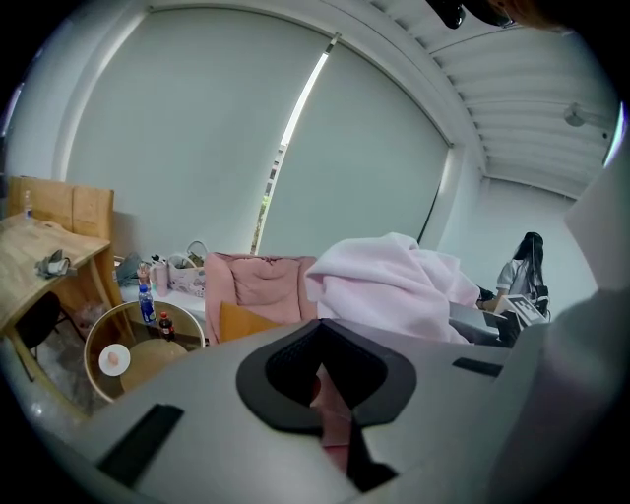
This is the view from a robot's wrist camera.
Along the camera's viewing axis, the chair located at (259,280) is 66.3 centimetres out.
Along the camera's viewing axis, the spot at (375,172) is 103.5 centimetres out.
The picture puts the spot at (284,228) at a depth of 95.8 centimetres.
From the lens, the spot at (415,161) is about 113.0 centimetres away.
